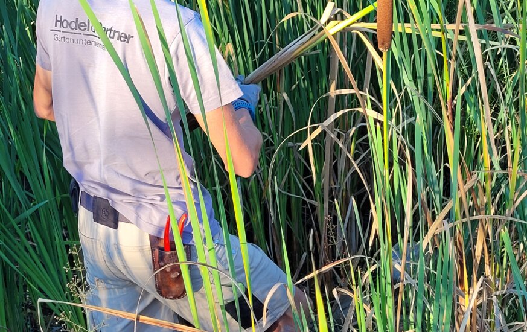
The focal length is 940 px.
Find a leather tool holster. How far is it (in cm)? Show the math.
Position in the image: (169, 273)
Edge pixels: (160, 238), (174, 299)
Apparent size = sqrt((174 - 160)^2 + (299 - 238)^2) = 63 px
Physical size ≈ 19.3 cm
Depth = focal length * physical size / apparent size = 940 * 19.3 / 63 = 288.0 cm
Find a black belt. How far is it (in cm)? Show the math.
Position in the image: (102, 210)
Edge pixels: (80, 195), (131, 223)
Apparent size = sqrt((131 - 80)^2 + (223 - 195)^2) = 58 px
Physical size ≈ 18.2 cm
Depth = focal length * physical size / apparent size = 940 * 18.2 / 58 = 295.0 cm
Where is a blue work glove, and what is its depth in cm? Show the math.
Position in the image: (247, 96)
Edge pixels: (242, 75), (252, 121)
Apparent size = sqrt((252 - 242)^2 + (121 - 75)^2) = 47 px
Physical size ≈ 14.6 cm
Depth = focal length * physical size / apparent size = 940 * 14.6 / 47 = 292.0 cm
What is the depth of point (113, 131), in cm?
281.0
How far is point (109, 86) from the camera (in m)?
2.77
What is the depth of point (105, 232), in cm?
294.5
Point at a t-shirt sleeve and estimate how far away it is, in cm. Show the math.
Position in the image: (203, 70)
Edge pixels: (185, 26), (218, 107)
Apparent size = sqrt((218 - 185)^2 + (107 - 26)^2) = 87 px
Physical size ≈ 24.8 cm
Depth = focal length * physical size / apparent size = 940 * 24.8 / 87 = 268.0 cm
